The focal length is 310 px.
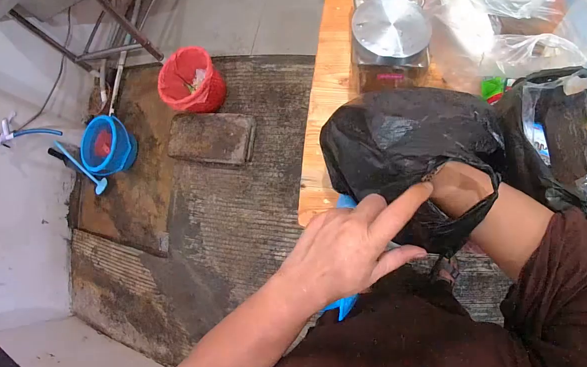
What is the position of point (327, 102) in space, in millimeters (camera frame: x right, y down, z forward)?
(55, -137, 504)

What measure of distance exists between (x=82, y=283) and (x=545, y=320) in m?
1.831

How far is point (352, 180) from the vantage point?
0.335m

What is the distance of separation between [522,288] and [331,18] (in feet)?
1.777

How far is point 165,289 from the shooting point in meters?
1.259

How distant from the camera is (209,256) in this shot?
123.9 centimetres

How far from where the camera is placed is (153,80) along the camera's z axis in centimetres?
143.0

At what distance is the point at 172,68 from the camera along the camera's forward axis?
1.155 meters

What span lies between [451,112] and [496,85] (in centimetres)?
22.5

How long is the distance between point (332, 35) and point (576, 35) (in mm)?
438

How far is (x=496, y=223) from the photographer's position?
0.230m

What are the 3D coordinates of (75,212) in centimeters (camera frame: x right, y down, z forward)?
(-125.7, 15.0, 141.6)

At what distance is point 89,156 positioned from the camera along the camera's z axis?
4.058 feet

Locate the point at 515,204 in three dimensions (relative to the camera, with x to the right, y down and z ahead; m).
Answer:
(0.201, 0.019, 0.227)

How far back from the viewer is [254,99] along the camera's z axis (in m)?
1.292

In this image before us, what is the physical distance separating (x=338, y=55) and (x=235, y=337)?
47.5cm

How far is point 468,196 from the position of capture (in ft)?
0.806

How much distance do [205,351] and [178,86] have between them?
45.06 inches
